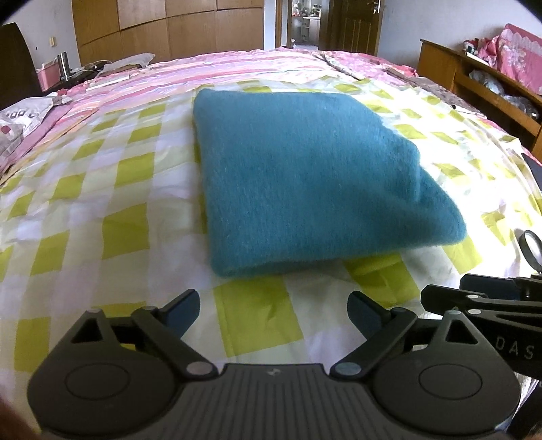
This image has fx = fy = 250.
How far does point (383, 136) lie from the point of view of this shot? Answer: 21.5 centimeters.
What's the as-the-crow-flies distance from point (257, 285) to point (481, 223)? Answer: 28.6 centimeters.
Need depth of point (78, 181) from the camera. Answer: 27.4 centimeters.
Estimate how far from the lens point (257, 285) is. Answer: 19.0 centimeters.
